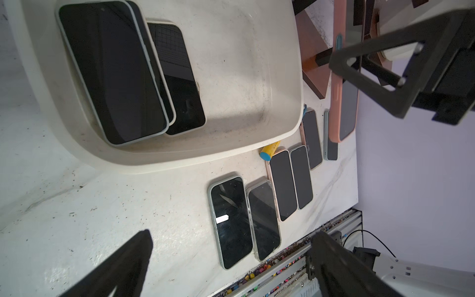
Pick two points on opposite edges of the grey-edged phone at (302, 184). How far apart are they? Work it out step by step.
True size ≈ 15.0 cm
Endpoints: (297, 147), (306, 205)
Apparent size = √((306 − 297)² + (205 − 147)²) = 59 px
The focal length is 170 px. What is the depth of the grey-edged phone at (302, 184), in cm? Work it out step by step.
Depth = focal length × true size ÷ apparent size = 170 × 15.0 ÷ 59 = 43.2 cm
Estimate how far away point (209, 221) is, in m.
0.29
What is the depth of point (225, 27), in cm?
31.9
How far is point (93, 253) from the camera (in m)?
0.20
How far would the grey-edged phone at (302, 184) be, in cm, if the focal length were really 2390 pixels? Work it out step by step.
Depth = focal length × true size ÷ apparent size = 2390 × 15.0 ÷ 59 = 607.6 cm
